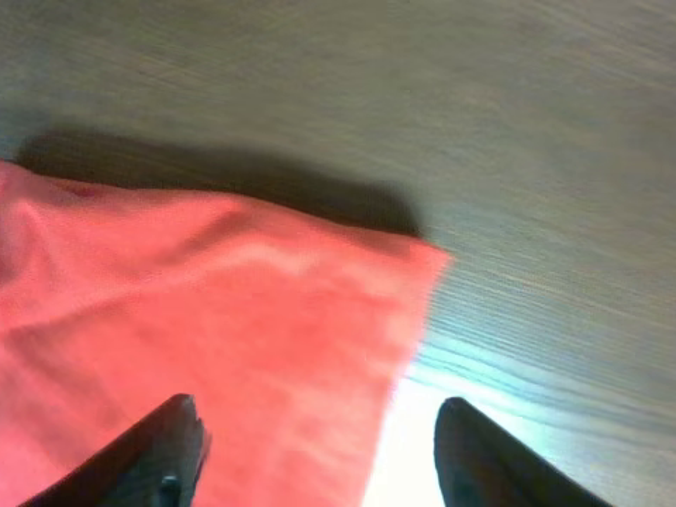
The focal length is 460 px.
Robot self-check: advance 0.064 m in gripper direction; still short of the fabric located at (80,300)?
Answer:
Yes.
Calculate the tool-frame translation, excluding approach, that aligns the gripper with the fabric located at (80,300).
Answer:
Go 4.0 in to the left and 1.2 in down.
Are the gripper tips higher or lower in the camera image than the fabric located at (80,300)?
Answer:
In the camera image, the gripper tips appear lower than the fabric located at (80,300).
